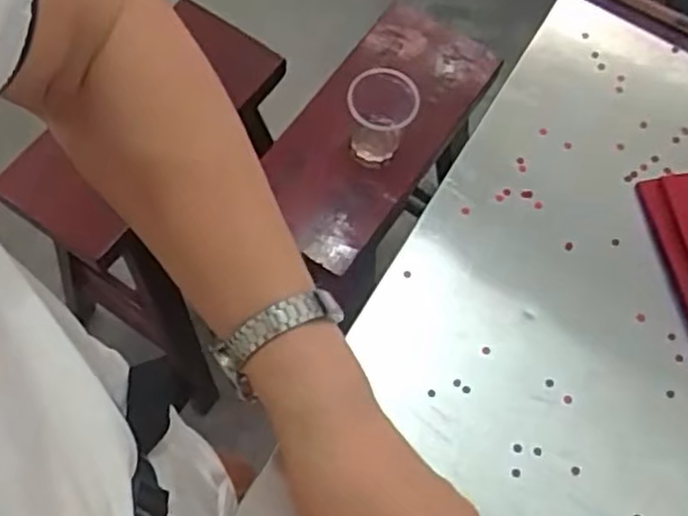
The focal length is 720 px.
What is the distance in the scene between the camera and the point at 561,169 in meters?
0.503

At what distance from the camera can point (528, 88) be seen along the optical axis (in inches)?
20.86

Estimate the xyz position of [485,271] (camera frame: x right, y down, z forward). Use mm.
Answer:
(90, 10, 463)

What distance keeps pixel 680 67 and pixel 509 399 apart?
0.943 feet

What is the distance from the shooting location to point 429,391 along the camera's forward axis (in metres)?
0.427

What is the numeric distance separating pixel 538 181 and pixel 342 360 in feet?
0.829

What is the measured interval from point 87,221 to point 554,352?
0.538 meters

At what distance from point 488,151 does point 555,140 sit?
0.049 metres

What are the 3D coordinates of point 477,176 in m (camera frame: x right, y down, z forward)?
(0.088, -0.052, 0.491)

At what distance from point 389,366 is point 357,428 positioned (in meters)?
0.139

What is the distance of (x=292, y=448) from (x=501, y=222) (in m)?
0.255

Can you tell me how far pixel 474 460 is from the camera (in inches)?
16.12

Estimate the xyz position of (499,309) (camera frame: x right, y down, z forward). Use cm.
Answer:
(9.8, 3.4, 45.2)

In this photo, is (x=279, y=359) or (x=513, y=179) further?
(x=513, y=179)

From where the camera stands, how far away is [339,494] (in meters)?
0.279

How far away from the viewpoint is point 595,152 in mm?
509

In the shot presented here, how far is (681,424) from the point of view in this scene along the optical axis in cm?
42.6

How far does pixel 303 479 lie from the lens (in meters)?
0.282

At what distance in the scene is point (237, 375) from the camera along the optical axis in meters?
0.301
